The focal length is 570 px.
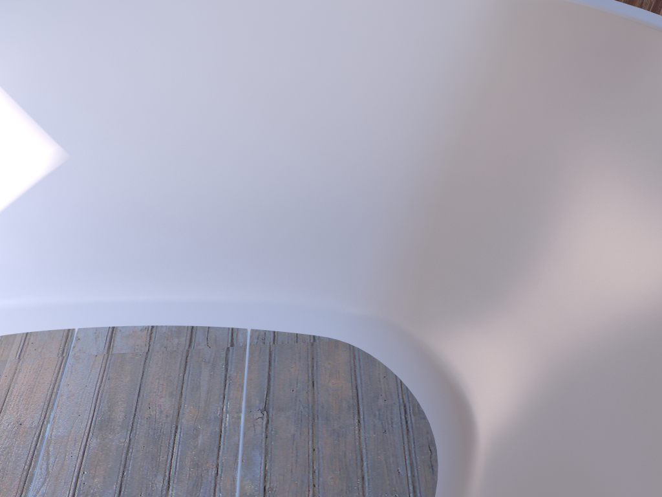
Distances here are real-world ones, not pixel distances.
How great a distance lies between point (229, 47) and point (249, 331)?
0.59m

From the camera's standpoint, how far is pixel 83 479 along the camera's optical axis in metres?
1.07

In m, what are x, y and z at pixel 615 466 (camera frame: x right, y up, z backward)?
(0.38, -0.29, -0.77)

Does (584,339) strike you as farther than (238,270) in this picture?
No

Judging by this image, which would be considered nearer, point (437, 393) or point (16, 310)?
point (437, 393)

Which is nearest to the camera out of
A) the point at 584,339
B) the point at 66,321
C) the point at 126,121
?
the point at 584,339

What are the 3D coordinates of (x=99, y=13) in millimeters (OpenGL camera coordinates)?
(-375, 380, -931)

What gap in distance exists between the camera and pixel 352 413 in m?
1.12

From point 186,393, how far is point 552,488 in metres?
0.70

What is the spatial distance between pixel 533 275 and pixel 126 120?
2.54 ft

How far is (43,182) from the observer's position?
1141mm

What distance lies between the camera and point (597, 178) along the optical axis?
2.77ft

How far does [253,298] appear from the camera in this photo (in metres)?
1.26

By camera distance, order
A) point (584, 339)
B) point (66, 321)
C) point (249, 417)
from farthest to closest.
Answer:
point (66, 321) → point (249, 417) → point (584, 339)

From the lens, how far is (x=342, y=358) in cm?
119

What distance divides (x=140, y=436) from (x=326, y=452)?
14.4 inches

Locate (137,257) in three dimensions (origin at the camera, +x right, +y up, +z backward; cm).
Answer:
(-42, -2, -124)

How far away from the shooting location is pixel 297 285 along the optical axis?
123cm

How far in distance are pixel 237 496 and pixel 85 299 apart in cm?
57

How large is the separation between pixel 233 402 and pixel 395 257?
44cm

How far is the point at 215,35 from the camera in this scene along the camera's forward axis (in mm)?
939

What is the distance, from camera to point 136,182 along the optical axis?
1137 millimetres
